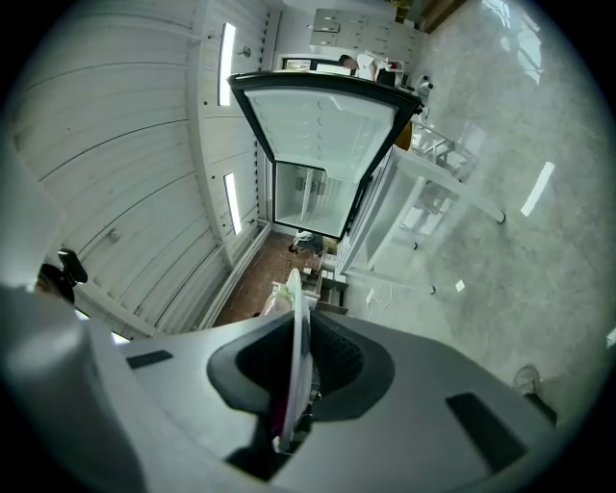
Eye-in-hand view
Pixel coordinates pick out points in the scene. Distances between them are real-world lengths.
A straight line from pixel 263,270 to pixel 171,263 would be 224 cm long.
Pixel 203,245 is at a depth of 244 cm.
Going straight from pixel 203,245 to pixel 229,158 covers 175 cm.
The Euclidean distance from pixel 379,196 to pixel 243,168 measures 332 cm.
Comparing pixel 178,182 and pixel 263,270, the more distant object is pixel 263,270.
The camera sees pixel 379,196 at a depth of 57 cm.
